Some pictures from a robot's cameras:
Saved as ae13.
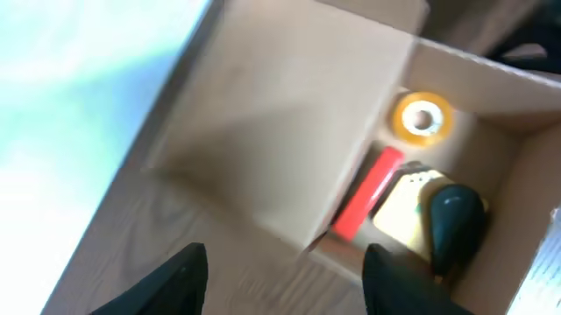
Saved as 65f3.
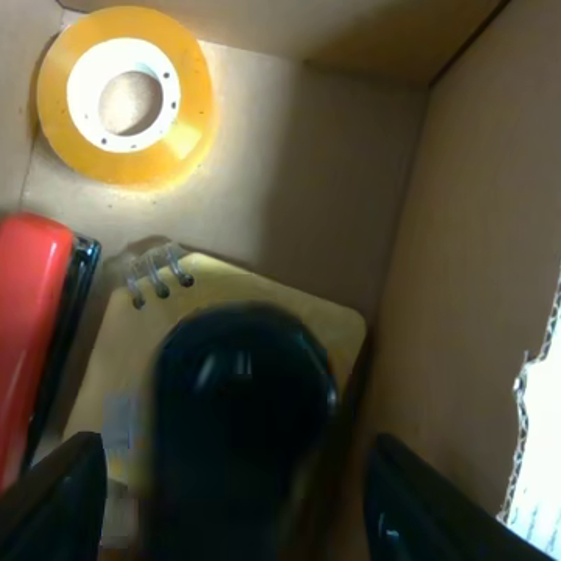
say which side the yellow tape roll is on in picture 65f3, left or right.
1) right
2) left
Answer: 2)
